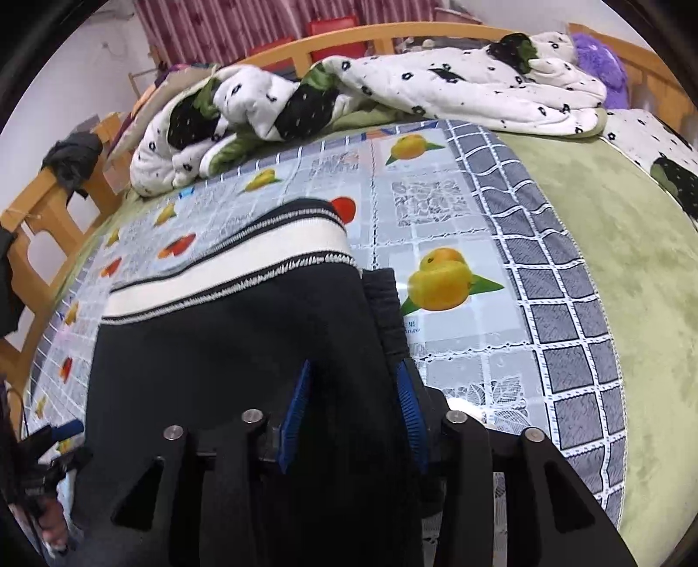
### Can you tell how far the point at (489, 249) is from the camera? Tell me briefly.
21.7 centimeters from the camera.

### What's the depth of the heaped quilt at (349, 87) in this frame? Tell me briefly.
The heaped quilt at (349, 87) sits about 44.2 centimeters away.

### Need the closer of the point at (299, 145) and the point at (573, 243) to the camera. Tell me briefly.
That would be the point at (573, 243).

